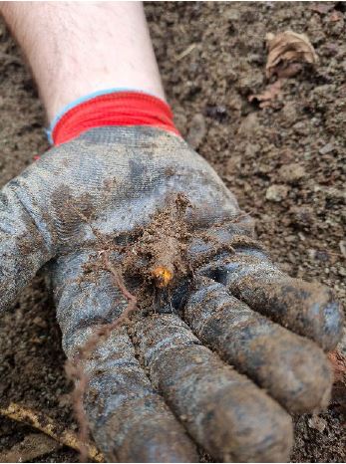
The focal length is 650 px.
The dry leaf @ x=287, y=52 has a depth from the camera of 0.439 meters.
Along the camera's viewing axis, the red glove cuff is 0.419 meters out.
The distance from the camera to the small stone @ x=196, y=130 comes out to 0.473 meters.
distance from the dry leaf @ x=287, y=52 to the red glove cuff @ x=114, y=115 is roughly 0.125 meters
